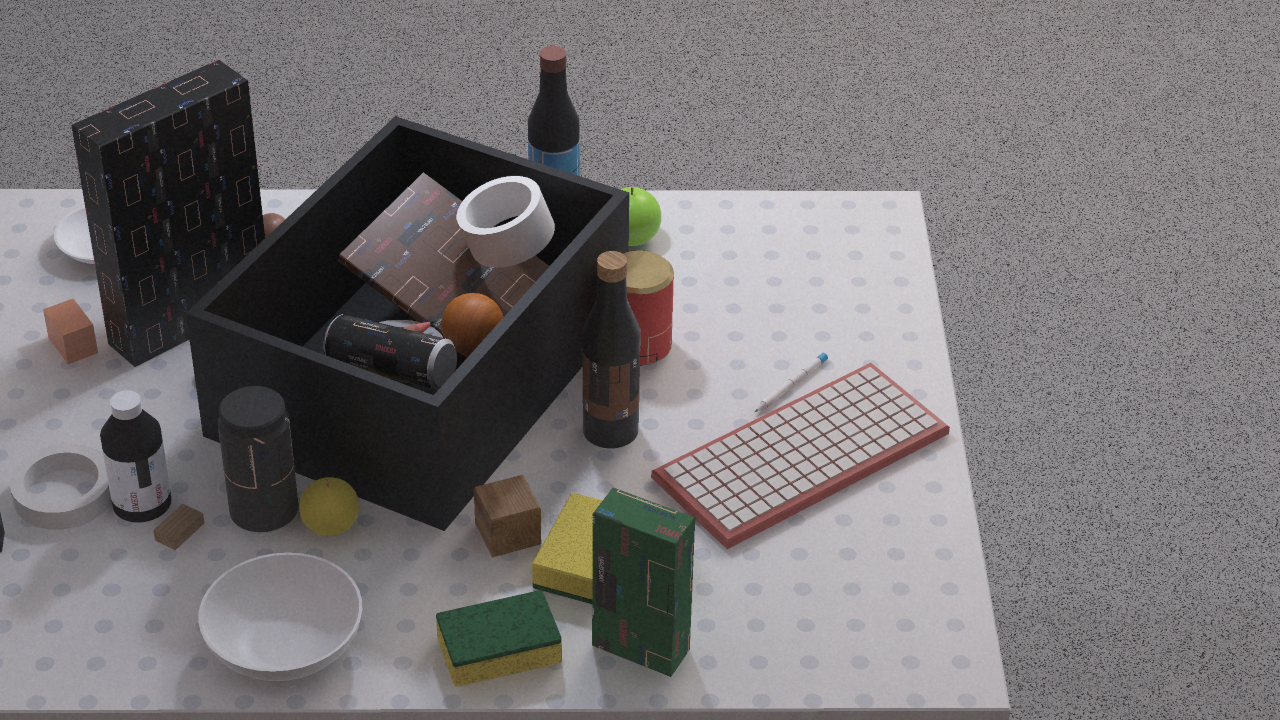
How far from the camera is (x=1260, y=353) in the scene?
3812 mm

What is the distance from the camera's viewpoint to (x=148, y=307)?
2.620 metres

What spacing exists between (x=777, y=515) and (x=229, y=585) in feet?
1.829

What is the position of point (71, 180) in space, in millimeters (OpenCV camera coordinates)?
(-969, -306, 4113)

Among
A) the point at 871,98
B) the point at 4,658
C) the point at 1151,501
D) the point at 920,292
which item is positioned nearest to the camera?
the point at 4,658

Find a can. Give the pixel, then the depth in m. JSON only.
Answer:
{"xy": [391, 351], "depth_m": 2.447}

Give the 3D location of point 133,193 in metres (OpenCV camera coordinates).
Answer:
(-0.530, -0.174, 2.522)

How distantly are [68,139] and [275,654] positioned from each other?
2.092 metres

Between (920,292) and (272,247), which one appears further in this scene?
(920,292)

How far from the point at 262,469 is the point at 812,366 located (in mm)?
631

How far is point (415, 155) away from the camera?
2732 millimetres

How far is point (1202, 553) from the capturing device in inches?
136.66

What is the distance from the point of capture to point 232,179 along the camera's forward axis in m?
2.612

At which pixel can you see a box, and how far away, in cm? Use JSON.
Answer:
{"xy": [168, 202], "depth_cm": 256.3}

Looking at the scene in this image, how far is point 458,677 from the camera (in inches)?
90.36

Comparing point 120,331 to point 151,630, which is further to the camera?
point 120,331

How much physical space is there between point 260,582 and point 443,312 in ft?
1.265

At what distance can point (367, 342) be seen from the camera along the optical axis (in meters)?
2.460

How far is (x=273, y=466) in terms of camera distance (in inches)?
94.55
